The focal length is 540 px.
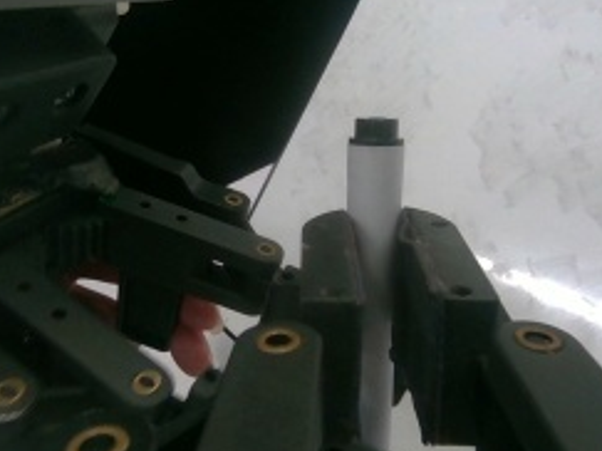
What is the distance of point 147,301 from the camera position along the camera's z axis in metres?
0.164

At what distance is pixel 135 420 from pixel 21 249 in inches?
3.16

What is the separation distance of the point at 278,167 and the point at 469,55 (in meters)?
0.135

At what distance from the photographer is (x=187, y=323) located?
6.60 inches

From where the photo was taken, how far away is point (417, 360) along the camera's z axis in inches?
3.28

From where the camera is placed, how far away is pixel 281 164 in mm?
351

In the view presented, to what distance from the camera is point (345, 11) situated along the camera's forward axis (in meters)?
0.401

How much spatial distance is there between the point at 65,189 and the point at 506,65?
21.9 cm

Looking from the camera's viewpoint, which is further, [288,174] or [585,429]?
[288,174]

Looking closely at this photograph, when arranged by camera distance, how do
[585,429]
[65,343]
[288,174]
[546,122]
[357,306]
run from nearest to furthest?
[585,429], [357,306], [65,343], [546,122], [288,174]

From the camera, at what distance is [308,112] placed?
1.157 feet

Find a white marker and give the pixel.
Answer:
[372,194]

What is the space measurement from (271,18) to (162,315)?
0.321 metres

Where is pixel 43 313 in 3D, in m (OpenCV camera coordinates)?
(-0.052, 0.018, 0.111)

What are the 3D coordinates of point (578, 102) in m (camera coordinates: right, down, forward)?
(0.124, -0.055, 0.235)

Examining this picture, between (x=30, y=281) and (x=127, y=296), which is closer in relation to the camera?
(x=30, y=281)

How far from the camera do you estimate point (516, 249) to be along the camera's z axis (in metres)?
0.230

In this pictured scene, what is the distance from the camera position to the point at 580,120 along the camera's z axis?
0.759 ft
